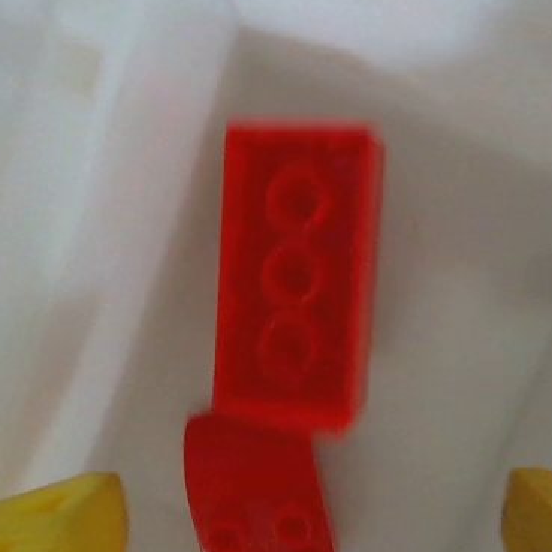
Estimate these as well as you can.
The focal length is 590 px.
For the long red brick at 295,280 to reach the shorter red brick at 261,542, which vertical direction in the image does it need to move?
Options: down | up
down
From the shorter red brick at 261,542, is the gripper toward the right or left edge of the image?
Options: left | right
right
